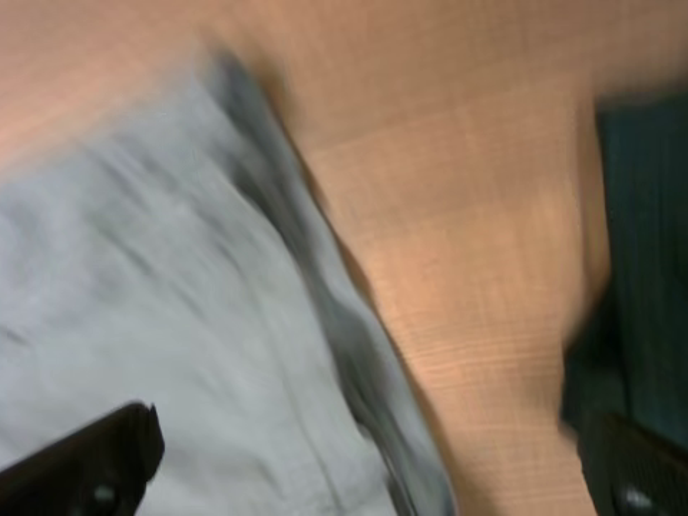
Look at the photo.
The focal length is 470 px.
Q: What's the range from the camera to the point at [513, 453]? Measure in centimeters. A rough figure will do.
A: 20 cm
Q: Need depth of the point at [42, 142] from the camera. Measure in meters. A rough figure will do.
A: 0.29 m
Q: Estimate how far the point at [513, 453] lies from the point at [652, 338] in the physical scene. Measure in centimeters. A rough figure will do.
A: 8 cm
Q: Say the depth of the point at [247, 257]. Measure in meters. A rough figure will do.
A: 0.24 m
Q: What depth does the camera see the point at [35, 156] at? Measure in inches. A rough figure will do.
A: 11 in
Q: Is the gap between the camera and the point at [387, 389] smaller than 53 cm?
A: yes
